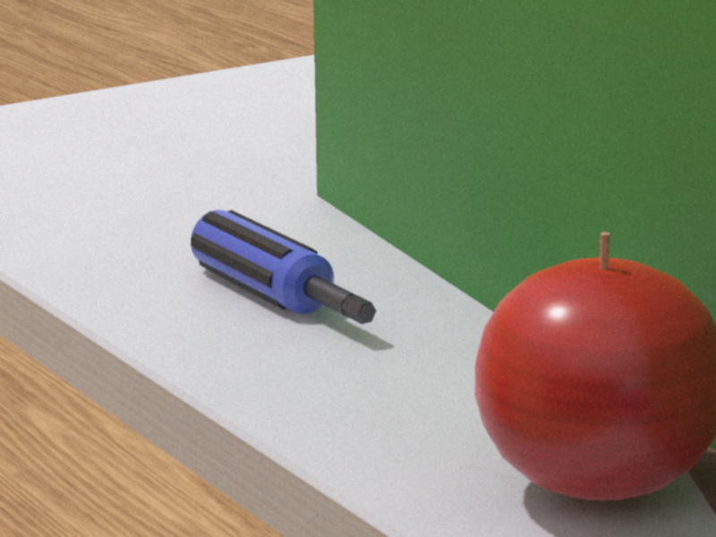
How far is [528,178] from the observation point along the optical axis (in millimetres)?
716

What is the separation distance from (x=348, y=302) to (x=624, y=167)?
0.382ft

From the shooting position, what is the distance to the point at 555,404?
1.870 ft

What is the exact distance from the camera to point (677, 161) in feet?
2.066

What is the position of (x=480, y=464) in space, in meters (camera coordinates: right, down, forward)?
(0.036, 0.058, 0.632)

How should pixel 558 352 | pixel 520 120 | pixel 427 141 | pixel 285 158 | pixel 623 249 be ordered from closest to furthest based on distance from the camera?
pixel 558 352 → pixel 623 249 → pixel 520 120 → pixel 427 141 → pixel 285 158

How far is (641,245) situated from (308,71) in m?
0.460

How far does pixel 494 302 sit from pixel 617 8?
0.467 ft

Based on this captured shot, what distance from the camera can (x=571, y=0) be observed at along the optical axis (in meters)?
0.672

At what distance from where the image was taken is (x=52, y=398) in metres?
2.792

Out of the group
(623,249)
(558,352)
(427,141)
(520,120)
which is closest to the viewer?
(558,352)

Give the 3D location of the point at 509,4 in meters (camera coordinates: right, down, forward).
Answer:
(0.051, -0.088, 0.710)

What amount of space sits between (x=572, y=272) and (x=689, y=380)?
0.045 metres

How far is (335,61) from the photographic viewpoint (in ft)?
2.789

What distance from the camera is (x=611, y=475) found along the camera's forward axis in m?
0.576

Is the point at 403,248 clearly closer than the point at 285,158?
Yes

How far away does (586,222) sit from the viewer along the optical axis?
68.4 centimetres

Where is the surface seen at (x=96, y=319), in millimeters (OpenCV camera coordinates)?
(-93, 18, 753)

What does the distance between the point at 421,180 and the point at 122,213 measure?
0.466 ft

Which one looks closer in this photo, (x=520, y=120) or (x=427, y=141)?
(x=520, y=120)

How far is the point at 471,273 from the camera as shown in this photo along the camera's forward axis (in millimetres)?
766

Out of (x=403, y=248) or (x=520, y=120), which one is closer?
(x=520, y=120)

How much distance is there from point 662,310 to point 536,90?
0.478 feet
